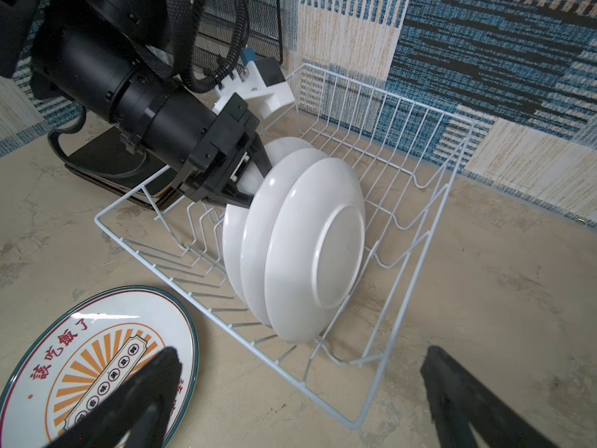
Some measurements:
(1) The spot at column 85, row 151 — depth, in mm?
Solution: The depth is 454 millimetres.
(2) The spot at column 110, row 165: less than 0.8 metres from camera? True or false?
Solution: True.
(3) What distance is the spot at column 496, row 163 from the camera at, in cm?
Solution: The depth is 48.6 centimetres.
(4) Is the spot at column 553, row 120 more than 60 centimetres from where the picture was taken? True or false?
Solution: False.
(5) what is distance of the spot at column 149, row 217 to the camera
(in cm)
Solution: It's about 42.9 centimetres away.
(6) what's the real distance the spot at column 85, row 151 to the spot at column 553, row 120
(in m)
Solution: Straight line: 0.799 metres.
